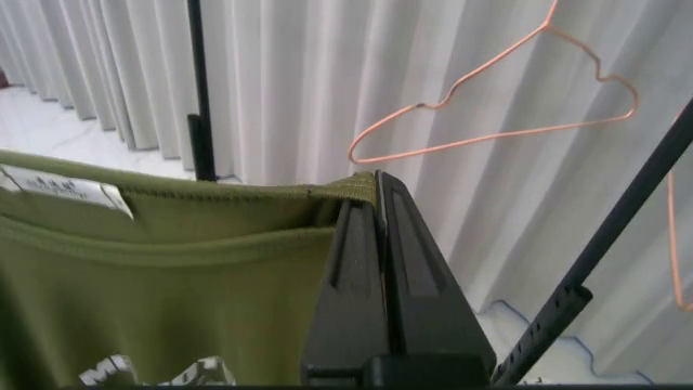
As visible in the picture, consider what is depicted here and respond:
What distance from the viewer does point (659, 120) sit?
0.820 m

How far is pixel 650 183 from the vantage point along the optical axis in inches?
14.48

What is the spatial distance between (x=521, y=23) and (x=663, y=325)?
0.969 metres

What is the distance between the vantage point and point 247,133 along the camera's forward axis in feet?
5.041

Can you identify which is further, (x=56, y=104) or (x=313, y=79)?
(x=56, y=104)

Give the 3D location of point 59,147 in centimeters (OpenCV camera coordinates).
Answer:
(-153.3, -24.7, 183.4)

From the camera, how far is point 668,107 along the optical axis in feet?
2.628

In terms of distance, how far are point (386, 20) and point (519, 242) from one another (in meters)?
0.801

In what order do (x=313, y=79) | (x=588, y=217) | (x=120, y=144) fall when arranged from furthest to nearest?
(x=120, y=144), (x=313, y=79), (x=588, y=217)

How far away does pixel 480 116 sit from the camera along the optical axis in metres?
1.032

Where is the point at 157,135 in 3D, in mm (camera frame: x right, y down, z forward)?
(-988, -307, 1821)

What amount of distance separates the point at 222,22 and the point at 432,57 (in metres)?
0.844

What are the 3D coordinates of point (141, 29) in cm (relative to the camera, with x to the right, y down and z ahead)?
(-89.8, -72.6, 151.5)

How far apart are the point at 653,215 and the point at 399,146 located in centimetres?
74.7

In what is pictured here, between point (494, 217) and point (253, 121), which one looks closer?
point (494, 217)

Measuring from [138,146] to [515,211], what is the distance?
1903 mm

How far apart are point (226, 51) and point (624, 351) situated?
1.786m

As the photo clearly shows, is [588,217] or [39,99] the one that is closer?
[588,217]

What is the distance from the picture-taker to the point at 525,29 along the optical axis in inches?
33.54

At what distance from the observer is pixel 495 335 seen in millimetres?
1253

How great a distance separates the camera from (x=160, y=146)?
6.069 feet

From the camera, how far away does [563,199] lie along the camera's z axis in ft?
3.309

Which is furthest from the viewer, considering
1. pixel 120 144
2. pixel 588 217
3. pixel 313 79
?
pixel 120 144
